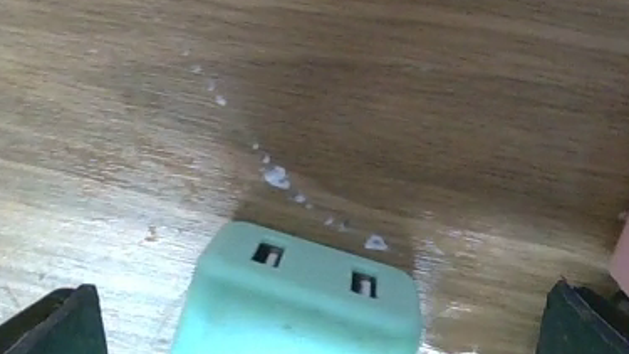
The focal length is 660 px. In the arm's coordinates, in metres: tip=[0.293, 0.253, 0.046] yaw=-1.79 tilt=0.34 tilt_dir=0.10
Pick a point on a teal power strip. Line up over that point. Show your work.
Teal power strip: pixel (297, 331)
Spot straight below the gripper: (333, 287)
Gap right in the picture: about -0.005 m
Gap up in the picture: about -0.005 m
Picture right, in the arm's axes = (cos(yaw), sin(yaw)) = (cos(-1.79), sin(-1.79)) = (-0.217, -0.976)
Picture up, in the arm's axes = (-sin(yaw), cos(yaw)) = (0.976, -0.217)
Move = gap right * picture right + gap up * picture up = -0.005 * (-0.217, -0.976) + (-0.005) * (0.976, -0.217) = (-0.004, 0.006) m
Goal = tip + move = (0.293, 0.253) + (-0.004, 0.006) = (0.289, 0.259) m
Length of the move = sqrt((-0.004)^2 + 0.006^2) = 0.007 m
Already lined up (within 0.02 m)? 0.007 < 0.02, so yes
